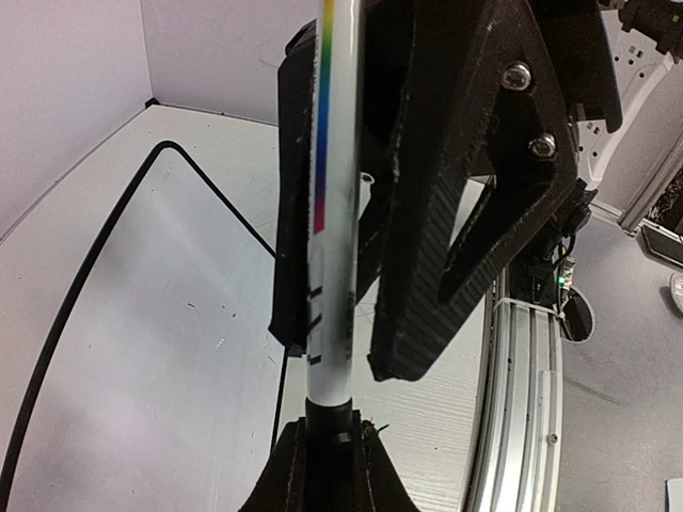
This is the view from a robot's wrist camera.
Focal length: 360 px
nearer of the spot at (x=143, y=430) and the marker at pixel (x=332, y=256)	the marker at pixel (x=332, y=256)
line length the spot at (x=409, y=420) to the marker at pixel (x=332, y=256)	32.1 cm
depth at the spot at (x=217, y=37)	58.4 cm
Euclidean distance the spot at (x=334, y=291) to the spot at (x=78, y=185)	62.3 cm
the spot at (x=78, y=185) or the spot at (x=334, y=291) farther away	the spot at (x=78, y=185)
the spot at (x=613, y=240) or the spot at (x=647, y=291) farther away	the spot at (x=613, y=240)
the spot at (x=409, y=420) depth value	33.3 cm
